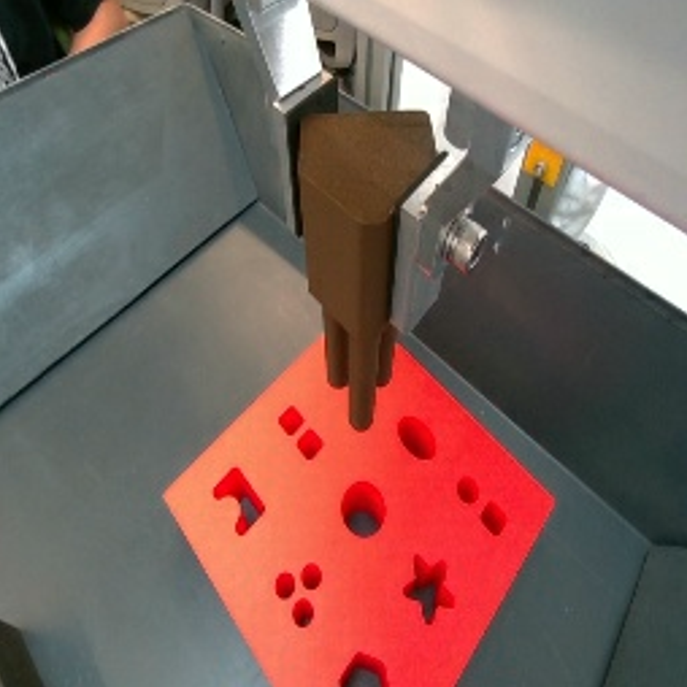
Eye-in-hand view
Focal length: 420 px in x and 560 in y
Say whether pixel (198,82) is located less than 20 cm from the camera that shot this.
No.
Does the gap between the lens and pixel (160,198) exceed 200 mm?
Yes.
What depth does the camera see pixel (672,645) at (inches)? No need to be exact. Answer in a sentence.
In this image, the depth of pixel (672,645) is roughly 12 in.
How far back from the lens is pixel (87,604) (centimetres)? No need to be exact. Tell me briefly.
The z-distance from the camera to pixel (87,604) is 35 cm.
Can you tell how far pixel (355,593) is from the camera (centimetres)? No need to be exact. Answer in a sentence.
From the viewpoint of this photo, pixel (355,593) is 31 cm away.
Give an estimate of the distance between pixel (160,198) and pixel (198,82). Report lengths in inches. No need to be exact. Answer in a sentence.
Measured point to point, pixel (160,198) and pixel (198,82) are 5 in apart.
